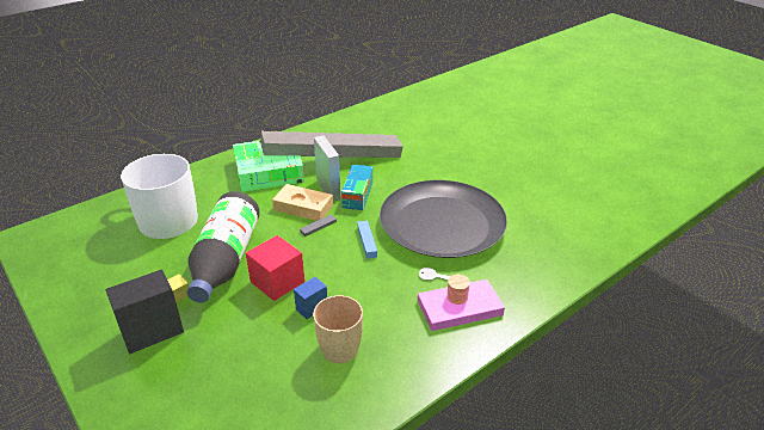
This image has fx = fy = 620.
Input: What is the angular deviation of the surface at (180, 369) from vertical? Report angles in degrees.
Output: 90 degrees
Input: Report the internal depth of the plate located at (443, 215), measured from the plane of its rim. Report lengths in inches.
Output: 0.7 inches
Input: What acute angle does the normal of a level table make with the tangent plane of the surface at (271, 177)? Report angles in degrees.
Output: 0 degrees
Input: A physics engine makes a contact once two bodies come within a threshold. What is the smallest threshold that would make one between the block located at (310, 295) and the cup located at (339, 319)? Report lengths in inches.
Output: 1.6 inches
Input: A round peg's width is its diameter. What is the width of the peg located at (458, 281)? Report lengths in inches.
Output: 1.1 inches
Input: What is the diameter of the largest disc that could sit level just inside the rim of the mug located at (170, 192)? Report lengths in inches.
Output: 3.8 inches
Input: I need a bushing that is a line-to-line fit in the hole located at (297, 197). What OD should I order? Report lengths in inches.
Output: 1.0 inches
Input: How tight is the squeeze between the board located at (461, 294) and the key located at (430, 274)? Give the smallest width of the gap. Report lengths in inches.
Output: 0.8 inches
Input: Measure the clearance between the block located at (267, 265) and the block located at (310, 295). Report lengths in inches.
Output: 1.3 inches
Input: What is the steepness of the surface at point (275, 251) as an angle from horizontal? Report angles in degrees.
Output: 0 degrees
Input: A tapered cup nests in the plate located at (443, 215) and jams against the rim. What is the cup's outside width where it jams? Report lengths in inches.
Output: 7.8 inches
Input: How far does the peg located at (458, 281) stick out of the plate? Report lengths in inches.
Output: 1.1 inches
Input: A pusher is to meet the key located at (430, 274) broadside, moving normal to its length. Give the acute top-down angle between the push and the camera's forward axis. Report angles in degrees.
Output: 16 degrees
